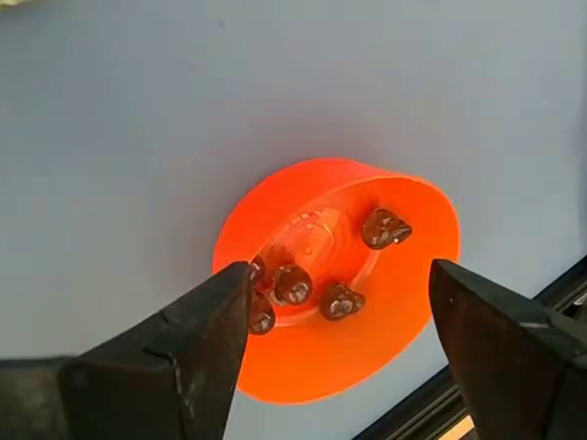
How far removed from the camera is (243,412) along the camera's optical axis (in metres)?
0.24

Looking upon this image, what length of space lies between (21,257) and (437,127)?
7.54 inches

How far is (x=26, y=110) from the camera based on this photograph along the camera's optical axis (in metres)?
0.12

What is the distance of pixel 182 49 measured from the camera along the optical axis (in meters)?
0.14

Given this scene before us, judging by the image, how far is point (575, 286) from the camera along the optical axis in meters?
0.35

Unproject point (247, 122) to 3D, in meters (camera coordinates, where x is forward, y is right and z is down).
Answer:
(0.157, -0.018, -0.038)

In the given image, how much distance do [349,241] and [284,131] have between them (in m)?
0.07

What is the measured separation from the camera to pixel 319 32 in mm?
153

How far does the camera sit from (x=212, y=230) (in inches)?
6.80

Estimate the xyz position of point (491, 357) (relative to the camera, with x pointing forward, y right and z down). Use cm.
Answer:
(7.8, 4.0, 2.8)

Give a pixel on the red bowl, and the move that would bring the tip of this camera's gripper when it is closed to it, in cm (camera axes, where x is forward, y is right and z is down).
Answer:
[402,330], offset (9.5, 4.4, 3.9)

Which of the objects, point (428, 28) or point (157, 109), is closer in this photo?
point (157, 109)

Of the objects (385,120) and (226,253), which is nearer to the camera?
(226,253)

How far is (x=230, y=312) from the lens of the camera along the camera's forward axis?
3.28 inches

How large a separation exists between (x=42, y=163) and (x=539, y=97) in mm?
252

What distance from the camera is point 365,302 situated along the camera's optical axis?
8.56 inches

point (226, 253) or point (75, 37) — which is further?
point (226, 253)

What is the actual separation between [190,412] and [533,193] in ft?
0.92
